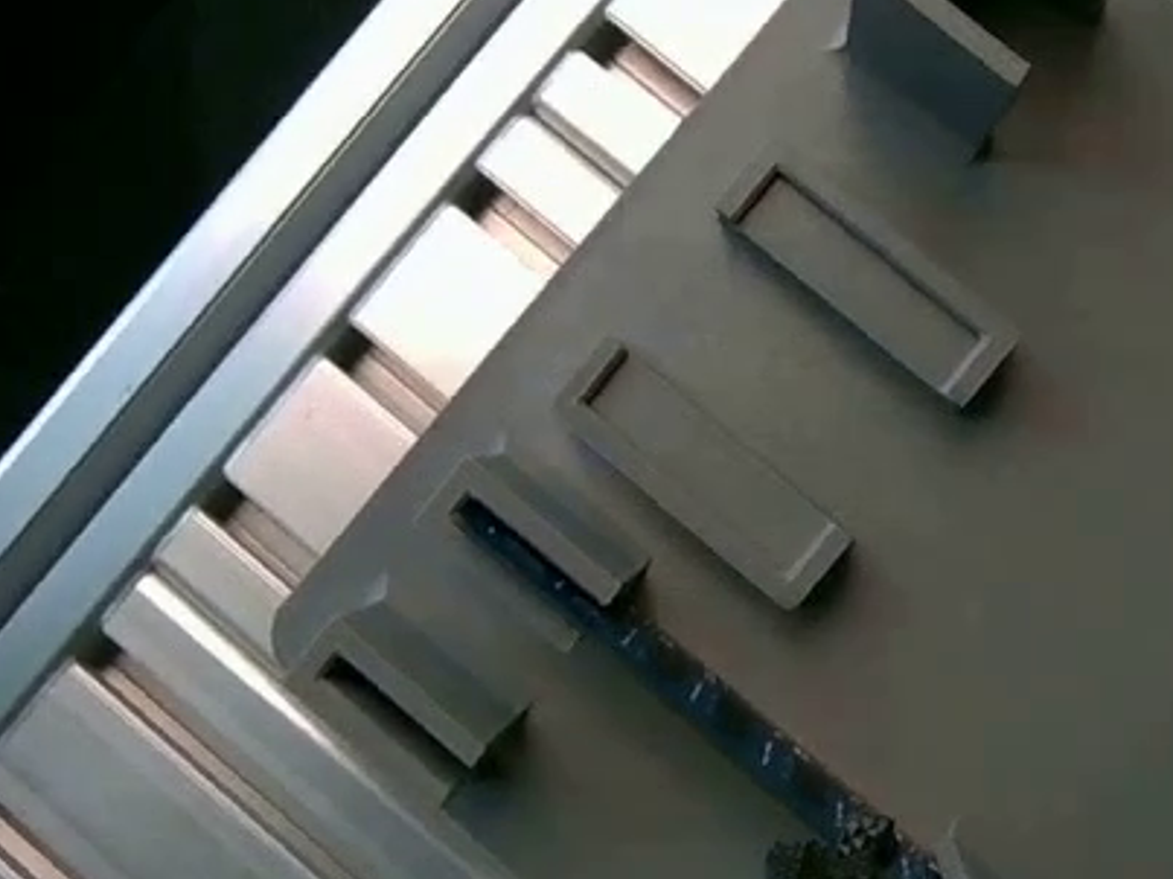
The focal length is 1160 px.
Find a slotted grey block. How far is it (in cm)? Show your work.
Location: (819, 234)
Edges: (744, 176), (992, 374)
Span in pixels = √((992 − 744)² + (374 − 176)²) = 317 px
Real span ≈ 5.7 cm
Distance from the camera = focal length × real span / span in pixels = 1160 × 5.7 / 317 = 20.9 cm
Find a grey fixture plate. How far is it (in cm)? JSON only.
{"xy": [999, 670], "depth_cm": 21.5}
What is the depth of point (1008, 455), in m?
0.216
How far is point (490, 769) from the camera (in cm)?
21.8
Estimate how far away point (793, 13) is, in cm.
22.1
